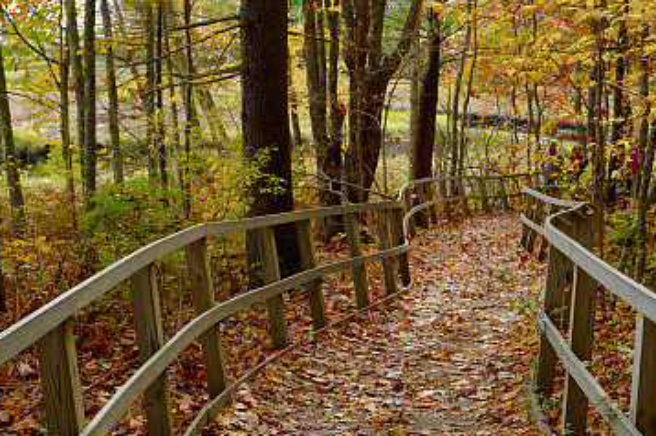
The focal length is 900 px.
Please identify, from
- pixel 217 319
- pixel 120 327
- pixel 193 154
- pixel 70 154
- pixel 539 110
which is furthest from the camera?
pixel 539 110

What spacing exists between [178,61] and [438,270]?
12.0 m

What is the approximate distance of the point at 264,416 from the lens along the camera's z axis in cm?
695

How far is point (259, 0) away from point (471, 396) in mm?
4654

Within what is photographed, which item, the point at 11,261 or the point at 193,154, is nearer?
the point at 11,261

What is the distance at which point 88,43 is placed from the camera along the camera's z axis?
1274 cm

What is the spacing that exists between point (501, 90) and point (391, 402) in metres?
22.3

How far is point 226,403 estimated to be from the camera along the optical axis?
677 cm

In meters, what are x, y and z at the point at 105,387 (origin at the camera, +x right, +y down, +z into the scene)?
(-1.66, 1.28, 6.86)

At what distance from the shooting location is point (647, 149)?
9421 mm

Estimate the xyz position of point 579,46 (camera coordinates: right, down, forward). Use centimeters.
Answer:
(281, -190, 999)

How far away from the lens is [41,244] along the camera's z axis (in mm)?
9780

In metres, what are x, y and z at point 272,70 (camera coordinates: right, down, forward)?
(-0.58, -1.56, 9.75)

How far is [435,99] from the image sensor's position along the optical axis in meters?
21.3

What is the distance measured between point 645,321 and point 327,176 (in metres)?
11.7

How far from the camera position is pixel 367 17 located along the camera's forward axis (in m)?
16.7

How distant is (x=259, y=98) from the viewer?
32.2 ft

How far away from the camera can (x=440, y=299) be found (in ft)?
41.3

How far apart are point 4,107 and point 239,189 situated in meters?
8.06

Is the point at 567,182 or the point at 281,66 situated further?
the point at 567,182

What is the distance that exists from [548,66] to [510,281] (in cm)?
342

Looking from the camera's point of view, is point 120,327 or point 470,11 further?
point 470,11

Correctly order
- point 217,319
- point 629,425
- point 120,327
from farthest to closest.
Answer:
point 120,327
point 217,319
point 629,425
